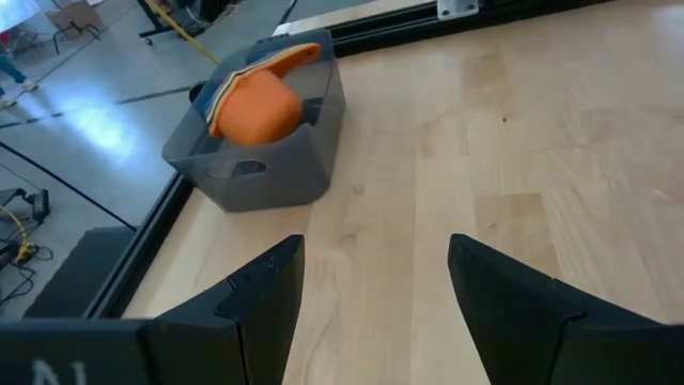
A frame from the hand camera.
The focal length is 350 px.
[request] Determine how far the end effector tips are from the nested cups near x=257, y=102.
[reply] 262mm
